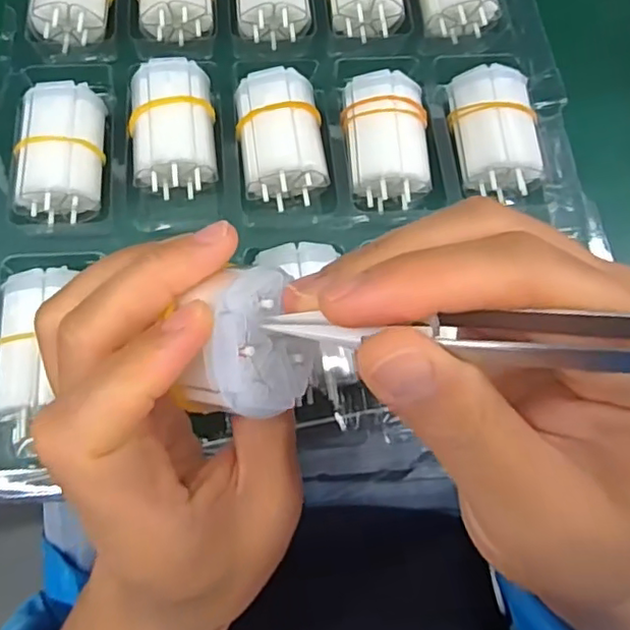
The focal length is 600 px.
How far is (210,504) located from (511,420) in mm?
82

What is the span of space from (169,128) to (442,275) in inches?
6.82

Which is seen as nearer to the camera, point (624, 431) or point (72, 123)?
point (624, 431)

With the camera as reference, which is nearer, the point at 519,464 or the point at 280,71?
the point at 519,464

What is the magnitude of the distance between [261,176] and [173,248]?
11.5 centimetres

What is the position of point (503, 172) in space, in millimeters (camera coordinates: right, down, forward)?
(86, -69, 281)

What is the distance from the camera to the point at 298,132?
266 mm

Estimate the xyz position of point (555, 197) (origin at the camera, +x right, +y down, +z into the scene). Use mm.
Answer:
(117, -62, 304)

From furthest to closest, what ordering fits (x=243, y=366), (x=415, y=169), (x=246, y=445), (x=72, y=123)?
(x=415, y=169)
(x=72, y=123)
(x=246, y=445)
(x=243, y=366)

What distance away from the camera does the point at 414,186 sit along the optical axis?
279 millimetres

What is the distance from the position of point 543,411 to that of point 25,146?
8.83 inches

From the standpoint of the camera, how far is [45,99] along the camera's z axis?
0.815 ft

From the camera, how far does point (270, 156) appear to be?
26.3 cm

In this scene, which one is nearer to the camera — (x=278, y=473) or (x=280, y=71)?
(x=278, y=473)

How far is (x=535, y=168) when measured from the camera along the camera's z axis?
0.284m

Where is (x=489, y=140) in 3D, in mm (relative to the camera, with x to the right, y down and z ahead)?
(81, -85, 281)

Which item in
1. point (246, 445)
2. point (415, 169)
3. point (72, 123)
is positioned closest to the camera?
point (246, 445)

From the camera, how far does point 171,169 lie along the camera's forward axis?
0.849ft

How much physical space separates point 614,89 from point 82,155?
0.328 meters

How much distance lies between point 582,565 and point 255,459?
3.37 inches

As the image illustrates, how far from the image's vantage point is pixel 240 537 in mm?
189

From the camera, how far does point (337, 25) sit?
304 mm

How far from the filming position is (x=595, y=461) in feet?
0.487
